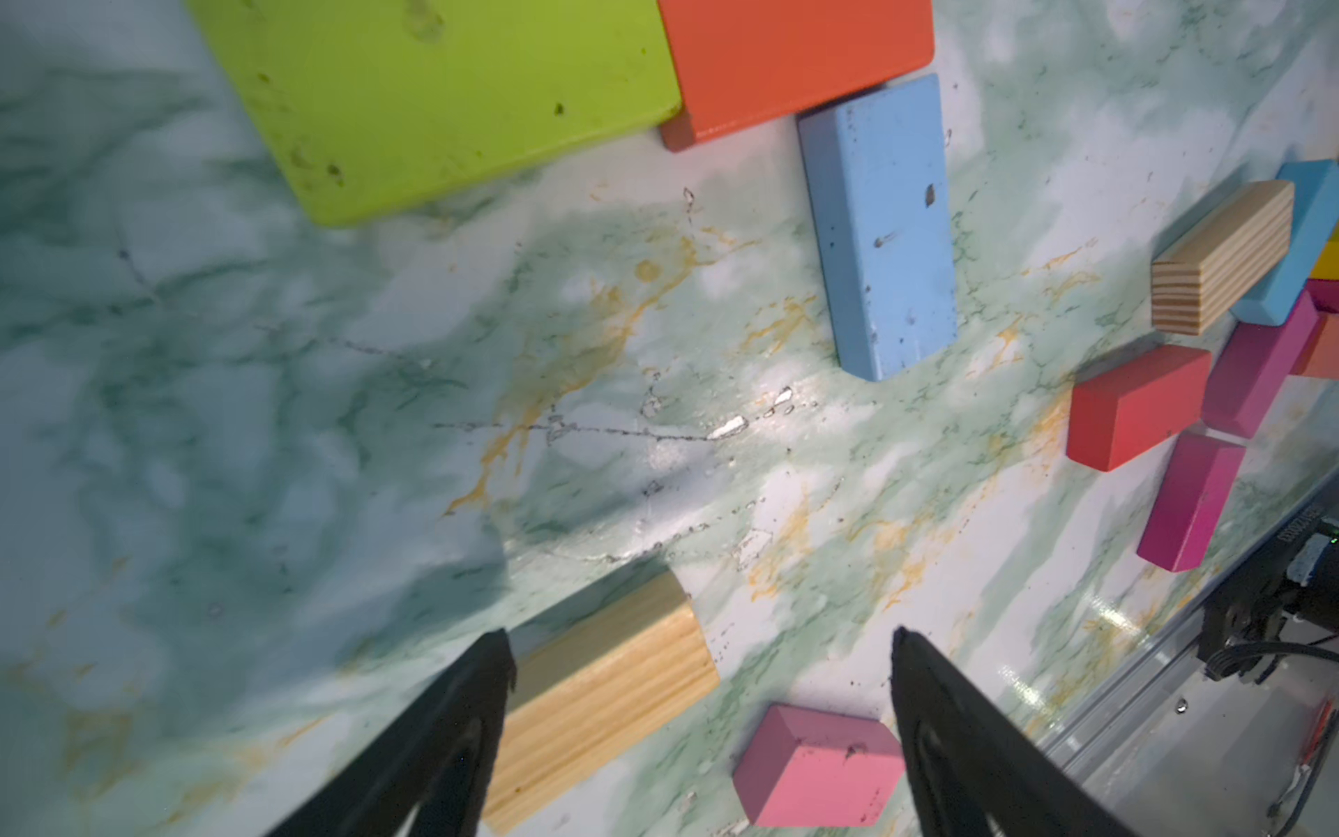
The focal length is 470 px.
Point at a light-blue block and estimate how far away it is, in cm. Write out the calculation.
Location: (884, 232)
Edge pixels: (818, 242), (949, 219)
Apparent size = √((949 − 818)² + (242 − 219)²) = 133 px
Physical size ≈ 3.1 cm
Depth = focal length × physical size / apparent size = 470 × 3.1 / 133 = 11.0 cm
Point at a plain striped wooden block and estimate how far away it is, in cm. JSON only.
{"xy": [602, 696], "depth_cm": 11.0}
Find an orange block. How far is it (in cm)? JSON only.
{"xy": [790, 58], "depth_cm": 8.7}
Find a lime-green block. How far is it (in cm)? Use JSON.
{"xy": [434, 95], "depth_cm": 6.8}
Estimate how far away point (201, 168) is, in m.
0.07
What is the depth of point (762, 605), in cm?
14.2
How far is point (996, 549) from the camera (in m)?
0.18
